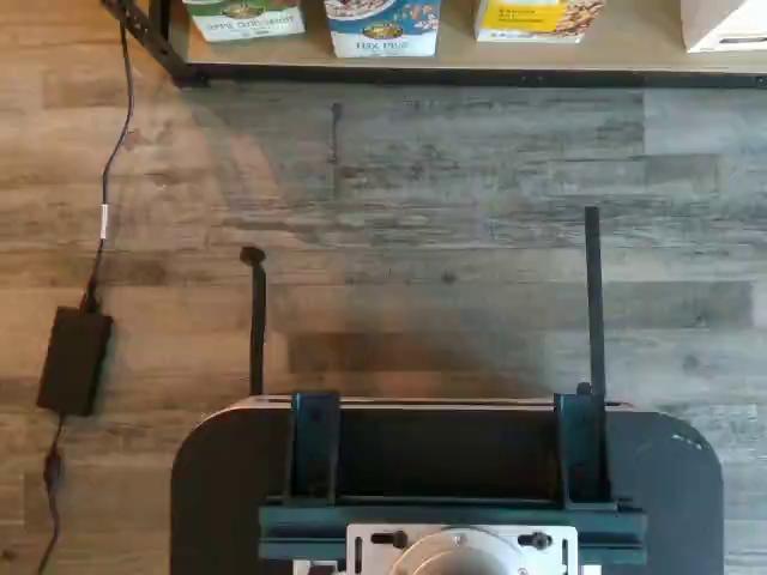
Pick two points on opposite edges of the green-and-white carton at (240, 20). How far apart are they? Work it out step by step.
Real size ≈ 13.0 cm
Edge pixels: (192, 20), (303, 20)
Size in the image = 303 - 192 = 111 px
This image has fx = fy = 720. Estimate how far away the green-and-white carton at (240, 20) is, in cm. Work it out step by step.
Distance = focal length · real size / size in the image = 720 · 13.0 / 111 = 84.3 cm
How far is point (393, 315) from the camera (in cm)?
98.9
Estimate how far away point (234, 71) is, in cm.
95.1
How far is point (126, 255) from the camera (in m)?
1.000
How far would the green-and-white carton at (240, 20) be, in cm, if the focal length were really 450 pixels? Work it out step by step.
Distance = focal length · real size / size in the image = 450 · 13.0 / 111 = 52.7 cm
